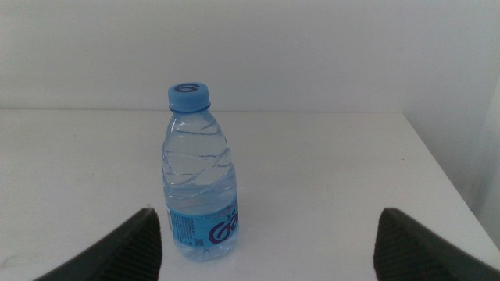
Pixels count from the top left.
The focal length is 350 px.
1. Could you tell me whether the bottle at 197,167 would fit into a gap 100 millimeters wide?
Yes
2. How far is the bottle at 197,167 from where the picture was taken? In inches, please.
11 inches.
